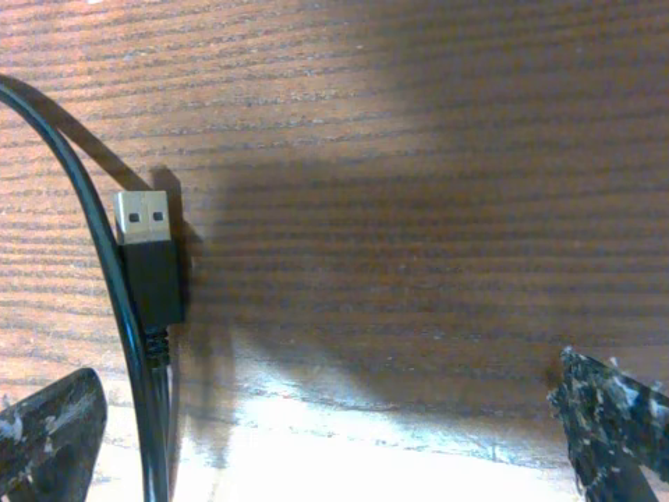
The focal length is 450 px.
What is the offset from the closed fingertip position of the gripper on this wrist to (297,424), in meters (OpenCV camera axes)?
(-0.006, 0.009, 0.018)

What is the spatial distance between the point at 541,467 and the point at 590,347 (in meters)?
0.030

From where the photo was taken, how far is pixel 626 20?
9.6cm

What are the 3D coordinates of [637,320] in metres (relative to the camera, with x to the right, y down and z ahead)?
(0.065, 0.015, 0.099)

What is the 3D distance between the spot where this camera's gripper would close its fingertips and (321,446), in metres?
0.022

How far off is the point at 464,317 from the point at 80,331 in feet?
0.335

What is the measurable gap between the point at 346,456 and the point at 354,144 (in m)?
0.076

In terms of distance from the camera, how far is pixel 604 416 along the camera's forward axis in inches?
3.17

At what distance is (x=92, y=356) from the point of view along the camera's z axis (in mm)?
122

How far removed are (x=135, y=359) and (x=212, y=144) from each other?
0.056 meters

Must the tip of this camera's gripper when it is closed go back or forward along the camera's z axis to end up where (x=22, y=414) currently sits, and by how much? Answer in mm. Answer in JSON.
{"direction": "back", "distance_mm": 23}

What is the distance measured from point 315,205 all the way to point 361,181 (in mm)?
12

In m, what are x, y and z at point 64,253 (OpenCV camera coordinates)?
(-0.074, 0.001, 0.122)

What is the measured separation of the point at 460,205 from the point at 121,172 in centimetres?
8.7

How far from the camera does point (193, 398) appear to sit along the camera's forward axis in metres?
0.118

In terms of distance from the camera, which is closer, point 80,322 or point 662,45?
point 662,45

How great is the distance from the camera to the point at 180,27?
0.113 metres

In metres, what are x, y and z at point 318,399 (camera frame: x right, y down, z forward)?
(-0.004, 0.037, 0.112)

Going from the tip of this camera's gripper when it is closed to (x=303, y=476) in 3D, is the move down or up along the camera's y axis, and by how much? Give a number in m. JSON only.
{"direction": "down", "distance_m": 0.022}

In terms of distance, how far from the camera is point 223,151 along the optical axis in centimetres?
11.2

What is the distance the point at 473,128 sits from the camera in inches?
4.03

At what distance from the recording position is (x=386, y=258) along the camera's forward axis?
0.107 metres

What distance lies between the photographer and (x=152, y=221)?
0.361 feet
